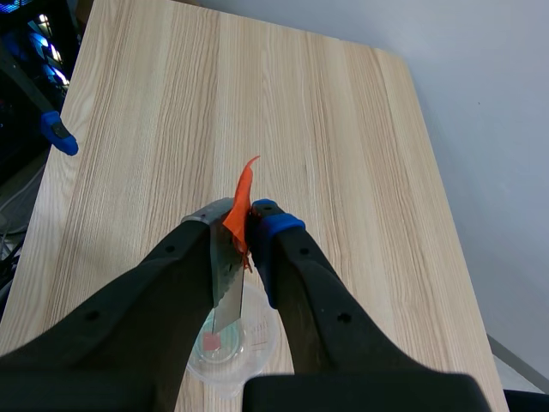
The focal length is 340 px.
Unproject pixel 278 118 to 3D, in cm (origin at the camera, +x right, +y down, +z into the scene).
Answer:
(-0.3, -14.2, 55.4)

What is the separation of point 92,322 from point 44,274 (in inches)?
14.98

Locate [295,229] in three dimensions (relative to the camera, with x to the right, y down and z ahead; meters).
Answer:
(0.005, 0.008, 0.104)

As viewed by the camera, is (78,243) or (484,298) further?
(484,298)

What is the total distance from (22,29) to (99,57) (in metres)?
0.768

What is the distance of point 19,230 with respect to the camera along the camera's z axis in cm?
98.9

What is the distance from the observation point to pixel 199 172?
1.541 feet

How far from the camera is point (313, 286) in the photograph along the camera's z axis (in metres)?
0.075

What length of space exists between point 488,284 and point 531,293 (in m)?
0.112

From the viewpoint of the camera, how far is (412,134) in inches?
24.85

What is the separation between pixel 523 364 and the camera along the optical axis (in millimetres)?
1221

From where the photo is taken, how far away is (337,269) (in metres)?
0.466

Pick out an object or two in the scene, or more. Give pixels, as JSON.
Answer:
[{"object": "grey metal strip", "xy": [224, 282]}, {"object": "clear measuring cup", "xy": [231, 351]}, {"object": "orange tag", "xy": [244, 206]}]

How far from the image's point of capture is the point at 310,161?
53.4 centimetres

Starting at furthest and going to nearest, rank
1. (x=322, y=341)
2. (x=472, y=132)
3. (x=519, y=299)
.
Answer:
1. (x=519, y=299)
2. (x=472, y=132)
3. (x=322, y=341)

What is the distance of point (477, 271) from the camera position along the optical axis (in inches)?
41.34

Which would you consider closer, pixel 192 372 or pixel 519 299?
pixel 192 372

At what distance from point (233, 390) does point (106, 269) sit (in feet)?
0.645
